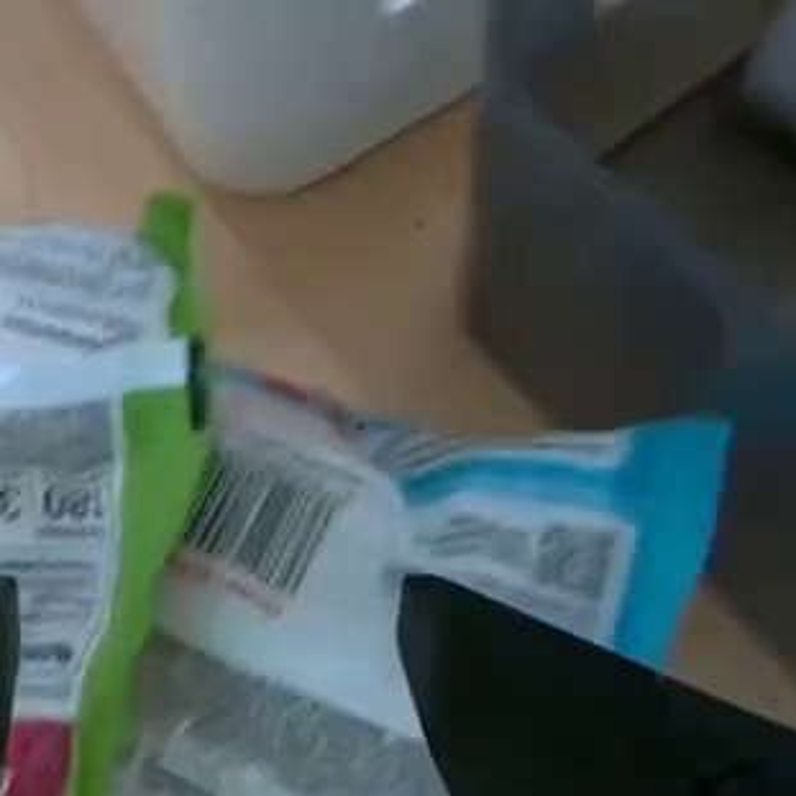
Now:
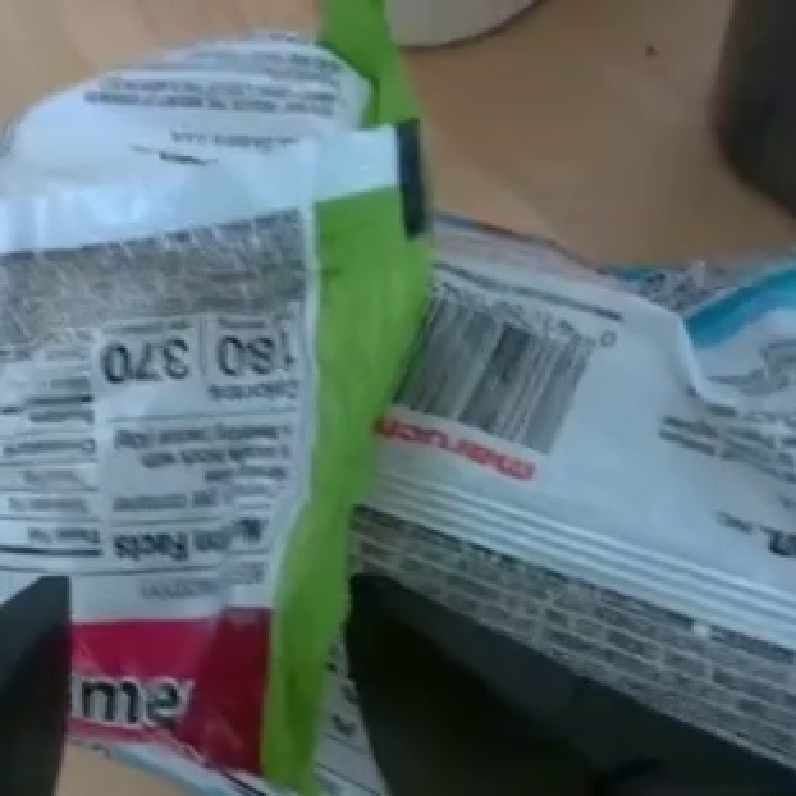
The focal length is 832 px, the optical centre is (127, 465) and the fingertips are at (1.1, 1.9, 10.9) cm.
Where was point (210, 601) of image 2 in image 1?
[28, 708]
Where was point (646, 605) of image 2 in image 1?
[352, 719]
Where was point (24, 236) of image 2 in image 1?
out of view
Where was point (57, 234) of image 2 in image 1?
out of view
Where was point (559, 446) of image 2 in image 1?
[302, 588]
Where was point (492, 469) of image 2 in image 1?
[253, 604]
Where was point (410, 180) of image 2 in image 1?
[195, 384]
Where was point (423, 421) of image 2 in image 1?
[205, 559]
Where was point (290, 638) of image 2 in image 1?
[86, 748]
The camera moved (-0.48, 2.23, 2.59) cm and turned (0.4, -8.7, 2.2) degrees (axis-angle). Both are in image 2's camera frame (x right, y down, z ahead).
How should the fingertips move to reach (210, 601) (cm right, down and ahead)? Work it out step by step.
In image 1: (28, 708)
Lens distortion: small
With the camera's turn undone = (28, 708) rotated by (-0.4, 8.7, -2.2) degrees = (164, 714)
Disparity in y = 714 - 601 = 113 px
Pixels from centre = 714 - 465 = 249 px
Depth = (focal length * move down - pixels from centre * move ahead) / disparity = (832 * 2.23 - 249 * 2.59) / 113 = (1855.36 - 644.91) / 113 = 1210.45 / 113 = 10.7 cm
Right of the camera = (x - centre x) * depth / focal length = (210 - 127) * 10.7 / 832 = 1.1 cm
Down from the camera = (y - centre y) * depth / focal length = (601 - 465) * 10.7 / 832 = 1.7 cm
From the fingertips = (right, down, depth) - fingertips = (1.1, 1.7, 10.7) - (1.1, 1.9, 10.9) = (0.0, -0.2, -0.2) cm
Would the fingertips close on that exact spot? yes
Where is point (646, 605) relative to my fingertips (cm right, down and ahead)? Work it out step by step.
In image 1: (352, 719)
Lens distortion: small
With the camera's turn undone = (352, 719) rotated by (-0.4, 8.7, -2.2) degrees = (506, 728)
Disparity in x = 506 - 646 = -140 px
Pixels from centre = 506 - 127 = 379 px
Depth = (focal length * move right - pixels from centre * move ahead) / disparity = (832 * (-0.48) - 379 * 2.59) / (-140) = (-399.36 - 981.61) / (-140) = -1380.97 / (-140) = 9.9 cm
Right of the camera = (x - centre x) * depth / focal length = (646 - 127) * 9.9 / 832 = 6.2 cm
Down from the camera = (y - centre y) * depth / focal length = (605 - 465) * 9.9 / 832 = 1.7 cm
From the fingertips = (right, down, depth) - fingertips = (6.2, 1.7, 9.9) - (1.1, 1.9, 10.9) = (5.1, -0.2, -1.0) cm
Would the fingertips close on that exact spot? no
